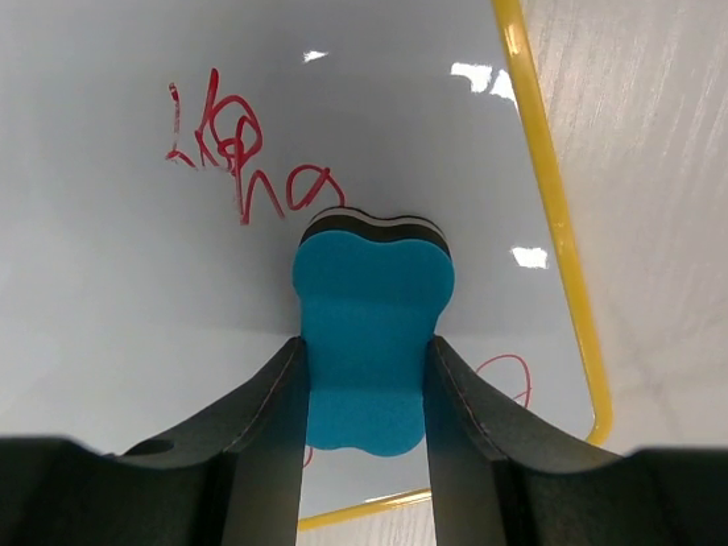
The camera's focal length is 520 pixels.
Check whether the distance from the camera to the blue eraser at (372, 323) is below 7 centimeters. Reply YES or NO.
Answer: NO
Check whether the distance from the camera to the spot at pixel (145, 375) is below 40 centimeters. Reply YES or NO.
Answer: YES
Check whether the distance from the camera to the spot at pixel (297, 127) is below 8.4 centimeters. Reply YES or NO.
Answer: NO
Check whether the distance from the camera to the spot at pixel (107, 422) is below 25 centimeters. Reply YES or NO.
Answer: YES
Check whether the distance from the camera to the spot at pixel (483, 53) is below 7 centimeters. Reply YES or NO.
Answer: NO
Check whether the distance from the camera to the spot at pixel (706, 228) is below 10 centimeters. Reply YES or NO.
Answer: NO
